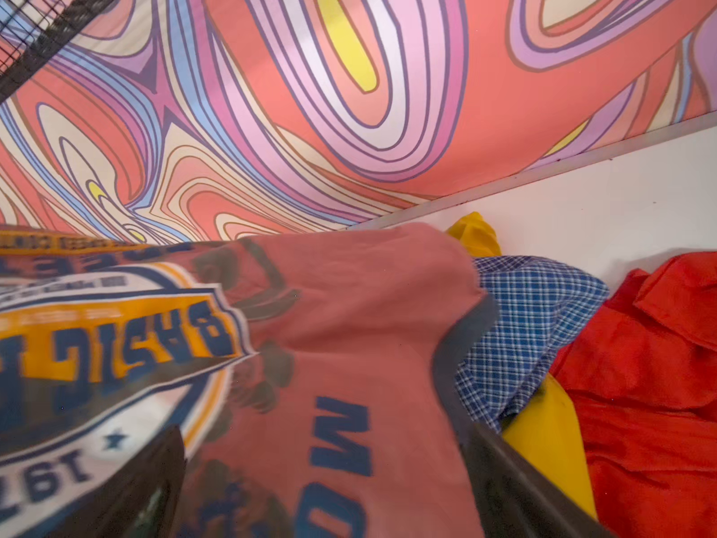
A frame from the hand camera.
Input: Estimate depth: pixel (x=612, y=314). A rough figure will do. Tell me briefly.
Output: Estimated at 28 centimeters.
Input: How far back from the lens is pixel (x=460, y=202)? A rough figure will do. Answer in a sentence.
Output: The camera is 46 centimeters from pixel (x=460, y=202).
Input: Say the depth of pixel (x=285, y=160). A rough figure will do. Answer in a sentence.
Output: Pixel (x=285, y=160) sits about 42 centimeters away.
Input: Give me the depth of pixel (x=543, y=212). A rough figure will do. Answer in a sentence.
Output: I'd say 40 centimeters.
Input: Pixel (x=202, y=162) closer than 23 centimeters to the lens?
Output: no
